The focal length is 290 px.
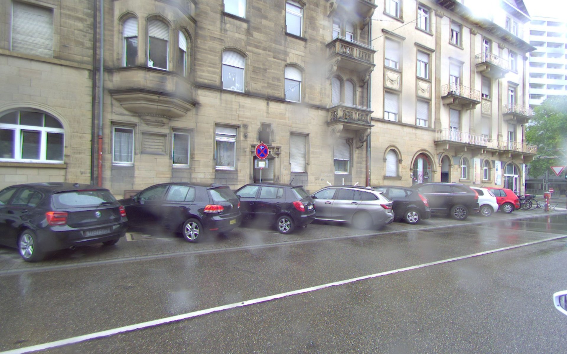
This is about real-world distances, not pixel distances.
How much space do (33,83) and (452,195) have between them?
17734 mm

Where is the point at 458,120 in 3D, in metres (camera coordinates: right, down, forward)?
(14.77, -4.80, 24.83)

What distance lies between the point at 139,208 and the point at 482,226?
52.7 ft

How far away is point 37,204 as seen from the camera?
5.35 meters

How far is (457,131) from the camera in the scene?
977 inches

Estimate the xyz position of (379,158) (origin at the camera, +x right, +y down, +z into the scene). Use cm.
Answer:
(636, -134, 1967)

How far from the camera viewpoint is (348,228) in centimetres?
1026

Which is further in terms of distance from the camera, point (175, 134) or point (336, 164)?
point (336, 164)

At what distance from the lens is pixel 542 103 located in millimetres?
65885

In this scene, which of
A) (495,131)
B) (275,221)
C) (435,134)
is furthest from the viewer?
(495,131)

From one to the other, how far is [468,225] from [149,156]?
47.7ft

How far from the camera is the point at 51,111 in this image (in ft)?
34.9

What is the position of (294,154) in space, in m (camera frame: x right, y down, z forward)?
(0.49, -1.34, 16.42)

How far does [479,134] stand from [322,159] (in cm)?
1636

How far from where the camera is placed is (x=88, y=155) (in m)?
11.3

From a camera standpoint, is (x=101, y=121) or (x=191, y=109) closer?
(x=101, y=121)

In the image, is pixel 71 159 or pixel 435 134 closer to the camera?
pixel 71 159

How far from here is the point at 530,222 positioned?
19862 mm

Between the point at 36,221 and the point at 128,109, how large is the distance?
25.3 ft

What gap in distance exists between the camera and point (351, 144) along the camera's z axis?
1836cm

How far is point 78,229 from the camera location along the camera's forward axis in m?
5.65

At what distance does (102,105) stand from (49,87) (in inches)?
66.0

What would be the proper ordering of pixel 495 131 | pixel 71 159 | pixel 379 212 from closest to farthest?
1. pixel 379 212
2. pixel 71 159
3. pixel 495 131
